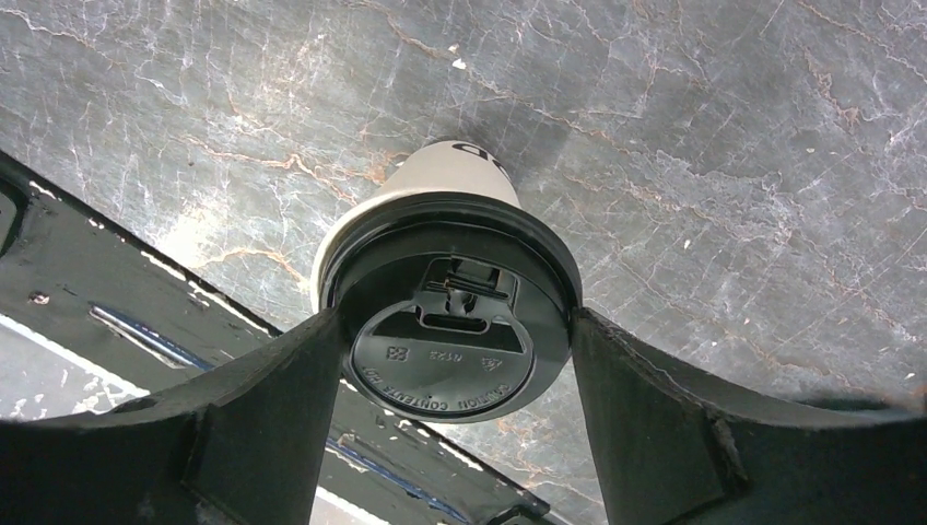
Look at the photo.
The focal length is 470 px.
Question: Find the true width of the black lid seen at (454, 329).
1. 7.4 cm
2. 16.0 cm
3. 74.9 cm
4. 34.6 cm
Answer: 1.

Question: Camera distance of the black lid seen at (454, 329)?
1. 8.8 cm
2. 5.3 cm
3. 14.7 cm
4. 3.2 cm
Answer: 3.

